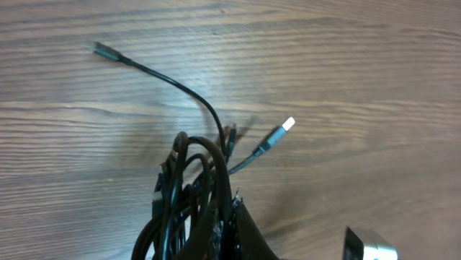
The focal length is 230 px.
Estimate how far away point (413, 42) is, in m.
0.386
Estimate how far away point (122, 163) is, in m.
0.258
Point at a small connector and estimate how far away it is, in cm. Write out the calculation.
Pixel: (279, 131)
Endpoints: (254, 155), (292, 118)
Size in the image = √((292 − 254)² + (155 − 118)²) = 53 px
True size ≈ 7.3 cm
Distance from the camera = focal length × true size / size in the image = 230 × 7.3 / 53 = 31.7 cm
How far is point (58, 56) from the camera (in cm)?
23.5
